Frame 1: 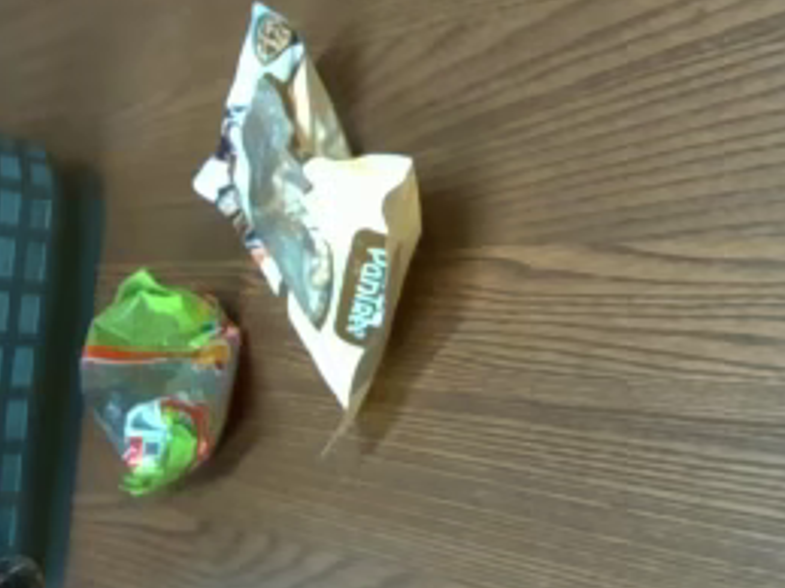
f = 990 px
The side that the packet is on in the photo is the left.
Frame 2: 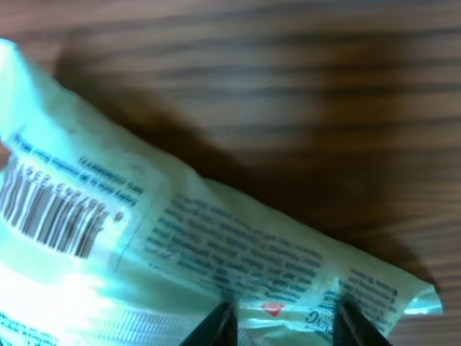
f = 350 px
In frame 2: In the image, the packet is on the left.
